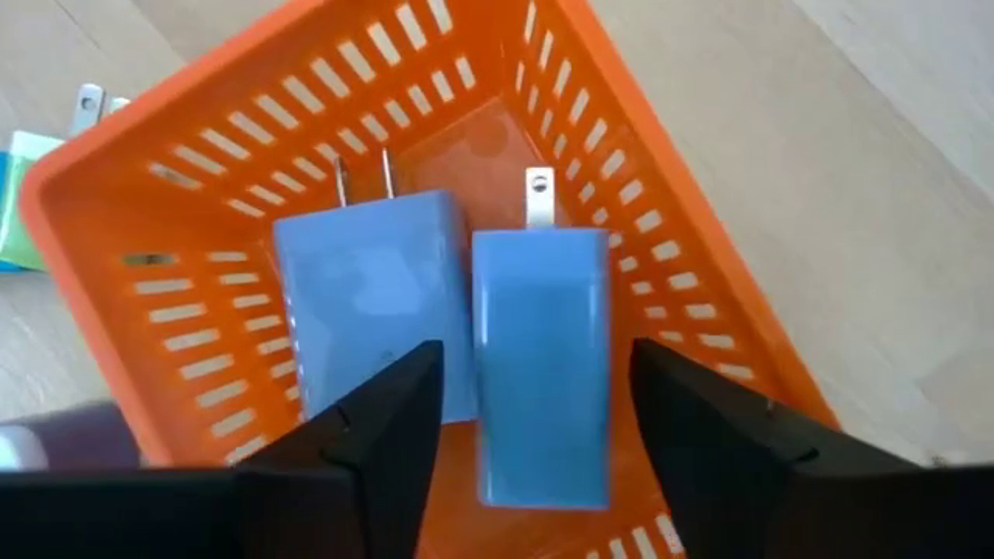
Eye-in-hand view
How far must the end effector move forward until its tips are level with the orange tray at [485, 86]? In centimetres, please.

5.2

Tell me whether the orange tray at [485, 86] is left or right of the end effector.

left

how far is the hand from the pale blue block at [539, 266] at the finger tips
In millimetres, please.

26

